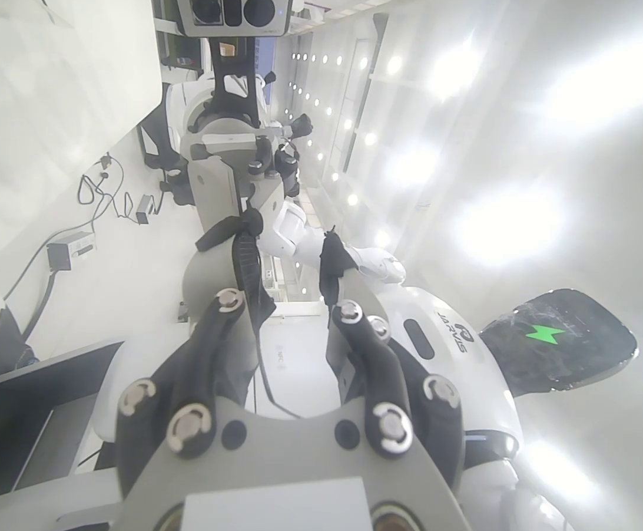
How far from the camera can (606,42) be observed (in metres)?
2.805

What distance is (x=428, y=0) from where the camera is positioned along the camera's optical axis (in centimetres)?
417.1

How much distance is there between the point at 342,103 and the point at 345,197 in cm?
216.8

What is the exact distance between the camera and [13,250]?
922 millimetres

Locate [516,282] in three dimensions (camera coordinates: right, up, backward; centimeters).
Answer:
(256.0, -19.6, -378.5)

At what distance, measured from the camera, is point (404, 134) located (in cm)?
480.2

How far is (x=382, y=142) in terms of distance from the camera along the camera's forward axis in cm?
523.4

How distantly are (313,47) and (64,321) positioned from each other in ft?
25.534

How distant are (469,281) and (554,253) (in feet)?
3.549

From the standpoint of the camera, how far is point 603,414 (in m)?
2.759

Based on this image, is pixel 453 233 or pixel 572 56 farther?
pixel 453 233

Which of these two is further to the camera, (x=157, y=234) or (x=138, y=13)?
(x=157, y=234)

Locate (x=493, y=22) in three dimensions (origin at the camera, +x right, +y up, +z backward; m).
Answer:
(2.314, 3.319, -3.565)

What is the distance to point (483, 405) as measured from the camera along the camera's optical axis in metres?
0.409

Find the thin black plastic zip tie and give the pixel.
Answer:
[264, 374]

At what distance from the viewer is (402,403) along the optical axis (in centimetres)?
7.0

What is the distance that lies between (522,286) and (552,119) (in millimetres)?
2036

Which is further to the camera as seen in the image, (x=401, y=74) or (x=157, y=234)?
(x=401, y=74)
